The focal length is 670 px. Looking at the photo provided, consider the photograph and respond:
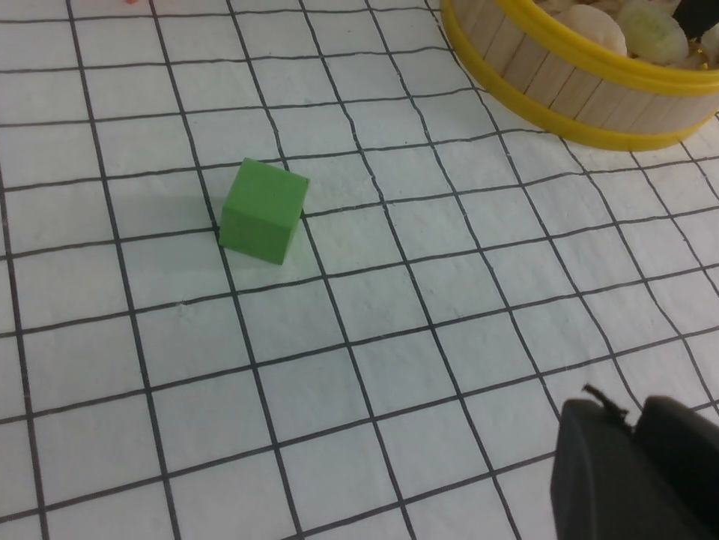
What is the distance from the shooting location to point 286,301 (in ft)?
1.161

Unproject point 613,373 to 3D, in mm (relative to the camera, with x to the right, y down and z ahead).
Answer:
(143, 58, 382)

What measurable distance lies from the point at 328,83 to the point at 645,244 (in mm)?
234

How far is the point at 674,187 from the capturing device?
48.7cm

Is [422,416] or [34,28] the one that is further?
[34,28]

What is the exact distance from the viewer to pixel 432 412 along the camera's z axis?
13.38 inches

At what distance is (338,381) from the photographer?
1.105ft

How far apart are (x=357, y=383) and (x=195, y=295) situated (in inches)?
3.68

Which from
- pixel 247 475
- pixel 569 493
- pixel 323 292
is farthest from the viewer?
pixel 323 292

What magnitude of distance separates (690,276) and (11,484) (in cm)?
40.0

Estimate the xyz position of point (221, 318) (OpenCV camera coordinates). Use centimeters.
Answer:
(-6.9, 2.4, 33.9)

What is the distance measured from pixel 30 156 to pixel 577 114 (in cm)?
33.3

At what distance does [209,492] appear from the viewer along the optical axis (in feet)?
0.960

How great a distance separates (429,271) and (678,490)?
11.54 inches

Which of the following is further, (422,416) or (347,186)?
(347,186)

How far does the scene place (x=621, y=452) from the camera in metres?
0.092

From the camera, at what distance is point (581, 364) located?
38.0 centimetres

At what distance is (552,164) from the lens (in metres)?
0.465

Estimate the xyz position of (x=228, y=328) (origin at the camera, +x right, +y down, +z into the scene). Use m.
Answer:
(-0.065, 0.029, 0.338)

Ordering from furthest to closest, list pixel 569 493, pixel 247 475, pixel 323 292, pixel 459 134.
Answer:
pixel 459 134 → pixel 323 292 → pixel 247 475 → pixel 569 493

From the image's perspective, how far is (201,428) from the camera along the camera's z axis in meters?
0.307

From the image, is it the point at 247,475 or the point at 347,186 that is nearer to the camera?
the point at 247,475
